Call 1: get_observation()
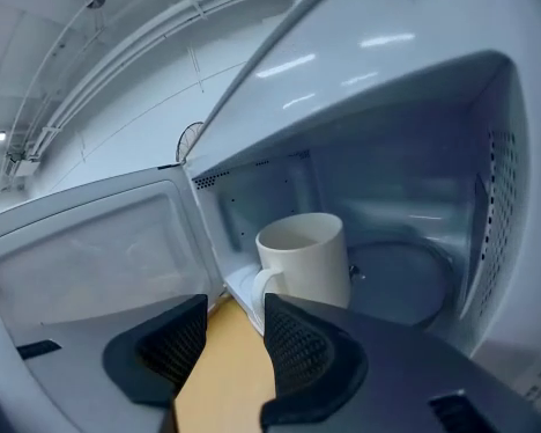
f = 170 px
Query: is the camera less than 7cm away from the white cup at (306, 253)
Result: no
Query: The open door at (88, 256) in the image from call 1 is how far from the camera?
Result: The image puts the open door at (88, 256) in the image from call 1 at a depth of 12.7cm.
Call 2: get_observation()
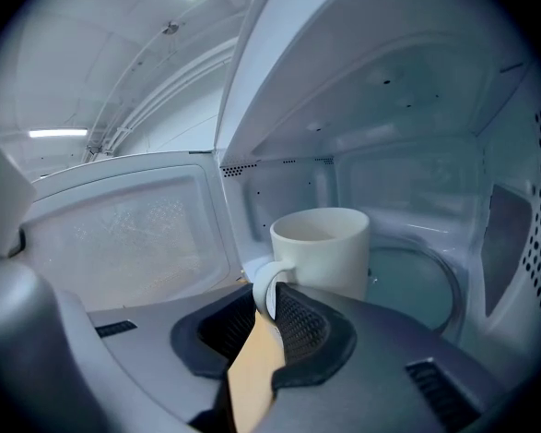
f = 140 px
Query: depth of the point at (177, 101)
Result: From where the picture was taken, the point at (177, 101) is about 175.1cm away.
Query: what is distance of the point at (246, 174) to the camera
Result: The point at (246, 174) sits 23.6cm from the camera.
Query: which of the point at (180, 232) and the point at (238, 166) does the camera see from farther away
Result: Between the point at (238, 166) and the point at (180, 232), the one that lies farther from the camera is the point at (238, 166).
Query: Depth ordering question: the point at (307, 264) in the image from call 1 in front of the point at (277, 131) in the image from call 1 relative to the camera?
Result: no
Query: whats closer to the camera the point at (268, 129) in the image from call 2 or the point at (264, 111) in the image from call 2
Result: Between the point at (264, 111) in the image from call 2 and the point at (268, 129) in the image from call 2, the nearer to the camera turns out to be the point at (264, 111) in the image from call 2.
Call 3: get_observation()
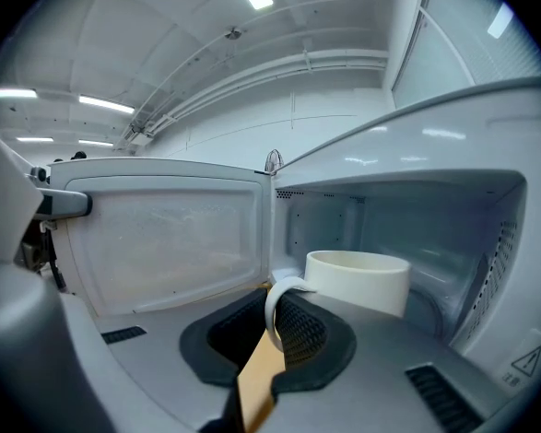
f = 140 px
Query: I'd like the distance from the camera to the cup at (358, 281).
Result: From where the picture was taken, the cup at (358, 281) is about 7.5cm away.
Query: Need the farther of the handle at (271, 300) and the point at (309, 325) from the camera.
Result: Looking at the handle at (271, 300) and the point at (309, 325), the one further back is the handle at (271, 300).
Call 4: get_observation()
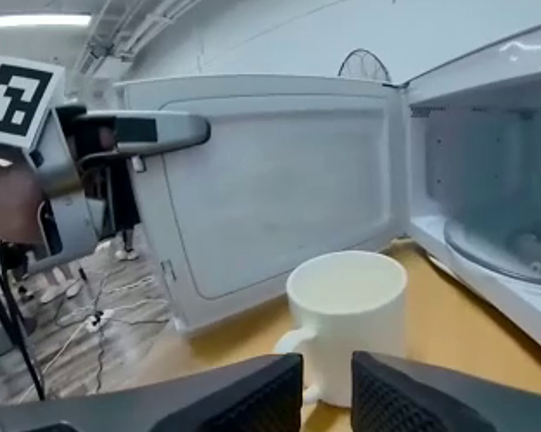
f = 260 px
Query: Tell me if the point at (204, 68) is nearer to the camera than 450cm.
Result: yes
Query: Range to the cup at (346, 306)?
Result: The cup at (346, 306) has a depth from the camera of 13.8cm.
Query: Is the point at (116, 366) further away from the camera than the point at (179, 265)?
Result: yes
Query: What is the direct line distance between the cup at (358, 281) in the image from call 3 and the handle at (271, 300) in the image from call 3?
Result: The distance separating the cup at (358, 281) in the image from call 3 and the handle at (271, 300) in the image from call 3 is roughly 6.3cm.
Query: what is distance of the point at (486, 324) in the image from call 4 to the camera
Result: Measured from the camera, the point at (486, 324) in the image from call 4 is 18.6cm away.
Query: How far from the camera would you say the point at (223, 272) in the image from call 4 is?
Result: The point at (223, 272) in the image from call 4 sits 27.6cm from the camera.
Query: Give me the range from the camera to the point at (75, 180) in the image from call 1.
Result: The point at (75, 180) in the image from call 1 sits 197.7cm from the camera.
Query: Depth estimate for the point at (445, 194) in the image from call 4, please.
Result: Looking through the camera, the point at (445, 194) in the image from call 4 is about 37.1cm away.
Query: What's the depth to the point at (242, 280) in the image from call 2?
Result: Seen from the camera, the point at (242, 280) in the image from call 2 lies at a depth of 25.5cm.
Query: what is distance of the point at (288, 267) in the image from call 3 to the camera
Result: The camera sees the point at (288, 267) in the image from call 3 at a depth of 29.9cm.
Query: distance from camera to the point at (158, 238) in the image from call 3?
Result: In camera coordinates, the point at (158, 238) in the image from call 3 has a depth of 15.7cm.
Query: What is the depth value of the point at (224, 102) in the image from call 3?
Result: The point at (224, 102) in the image from call 3 appears at a camera distance of 222.7cm.
